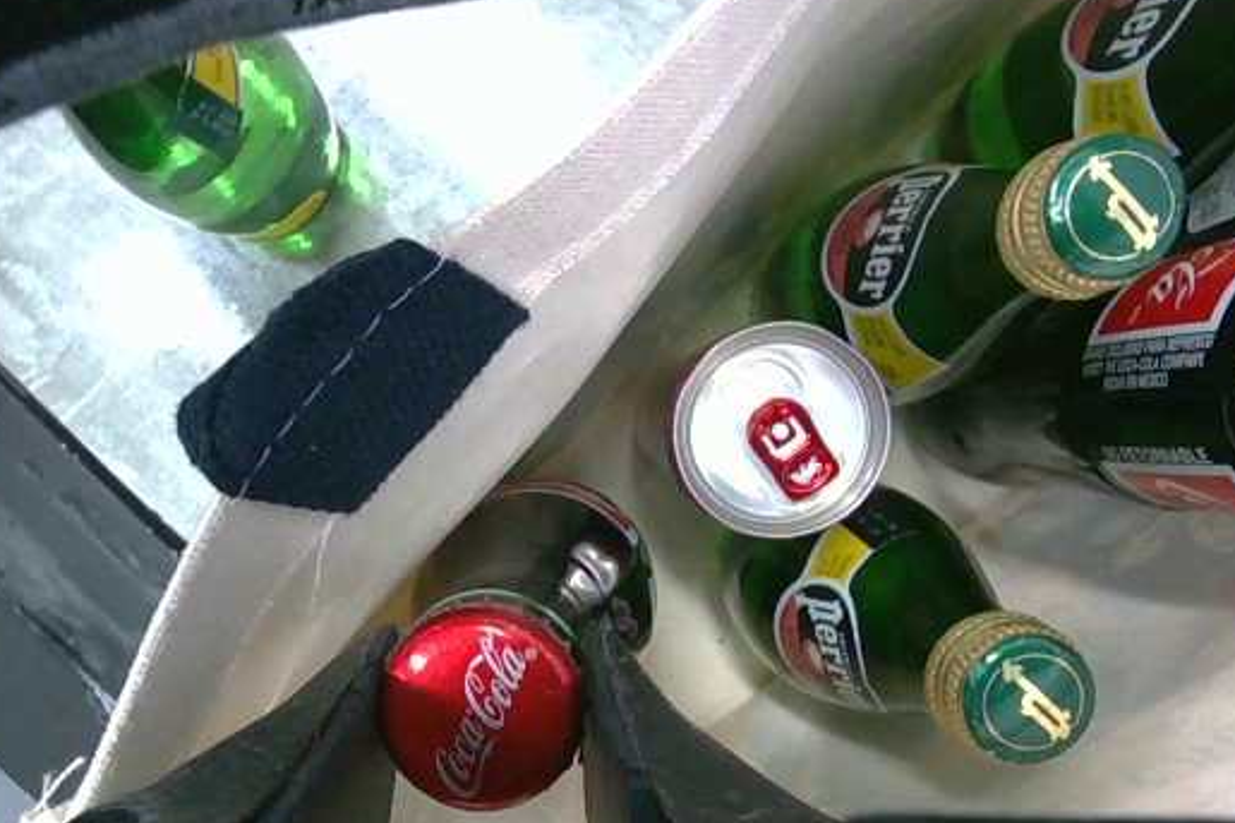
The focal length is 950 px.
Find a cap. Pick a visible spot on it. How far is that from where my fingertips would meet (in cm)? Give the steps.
Where the fingertips would meet: pixel (487, 651), depth ≈ 14.9 cm
Cap: pixel (1008, 682), depth ≈ 17.4 cm
Forward = object depth − fingertip depth = 17.4 − 14.9 = 2.5 cm
Right of the fingertips ≈ 9.6 cm
Down from the fingertips ≈ 0.9 cm
Distance = √(forward² + right² + down²) = √(2.5² + 9.6² + 0.9²) = 10.0 cm
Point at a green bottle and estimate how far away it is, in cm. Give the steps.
Location: (874, 613)
Edge pixels: (838, 704), (975, 563)
Span in pixels = √((975 − 838)² + (704 − 563)²) = 197 px
Physical span ≈ 4.9 cm
Depth = focal length × physical span ÷ span in pixels = 950 × 4.9 ÷ 197 = 23.6 cm
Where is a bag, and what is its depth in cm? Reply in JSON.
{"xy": [617, 209], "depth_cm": 12.2}
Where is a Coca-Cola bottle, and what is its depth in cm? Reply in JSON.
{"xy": [485, 677], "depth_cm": 12.1}
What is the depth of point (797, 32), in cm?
12.0
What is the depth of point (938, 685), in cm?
18.4
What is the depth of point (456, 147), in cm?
35.1
